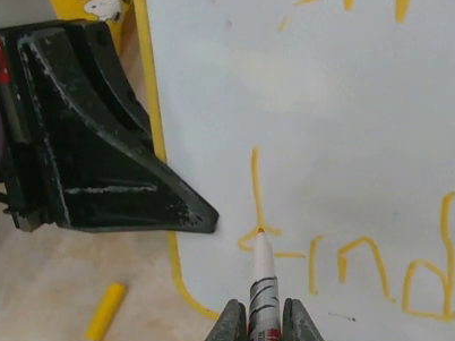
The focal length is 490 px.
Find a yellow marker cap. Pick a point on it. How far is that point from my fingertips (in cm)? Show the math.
Where the fingertips would meet: pixel (270, 311), depth ≈ 14.9 cm
Yellow marker cap: pixel (114, 293), depth ≈ 33.9 cm
Forward = object depth - fingertip depth = 33.9 - 14.9 = 19.0 cm
Right of the fingertips ≈ -11.3 cm
Down from the fingertips ≈ 1.5 cm
Distance = √(forward² + right² + down²) = √(19.0² + (-11.3)² + 1.5²) = 22.2 cm
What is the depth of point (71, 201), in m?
0.256
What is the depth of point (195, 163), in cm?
24.6
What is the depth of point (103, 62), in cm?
24.9
